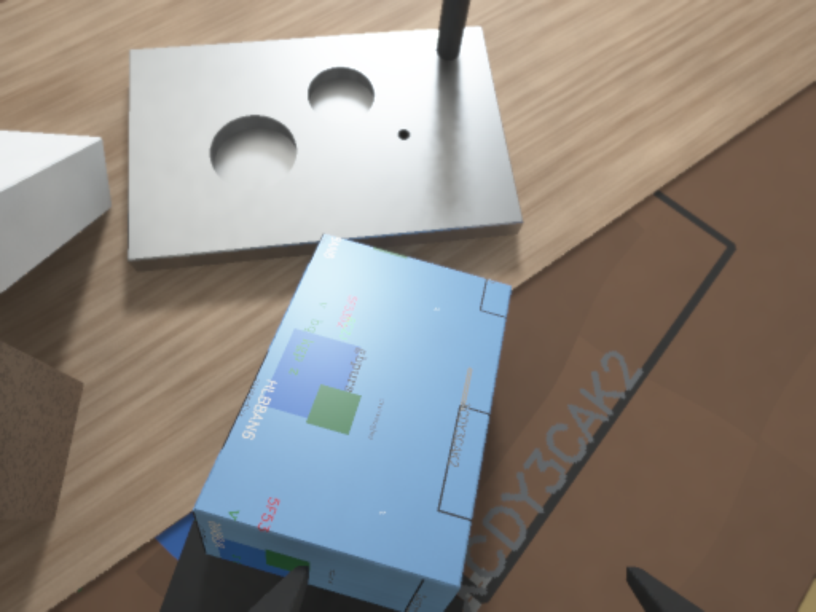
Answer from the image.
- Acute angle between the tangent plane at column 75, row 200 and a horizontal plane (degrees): 90
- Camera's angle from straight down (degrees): 20
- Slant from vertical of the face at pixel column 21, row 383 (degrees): 0
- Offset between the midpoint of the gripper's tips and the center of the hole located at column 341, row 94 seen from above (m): 0.164
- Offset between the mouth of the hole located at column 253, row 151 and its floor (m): 0.007
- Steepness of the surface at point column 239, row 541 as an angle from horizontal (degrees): 70
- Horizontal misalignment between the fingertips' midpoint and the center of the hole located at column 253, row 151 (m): 0.149
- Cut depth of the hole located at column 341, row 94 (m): 0.007
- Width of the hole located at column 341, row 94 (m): 0.025
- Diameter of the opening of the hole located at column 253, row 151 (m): 0.030
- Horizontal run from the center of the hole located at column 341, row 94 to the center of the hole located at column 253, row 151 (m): 0.039
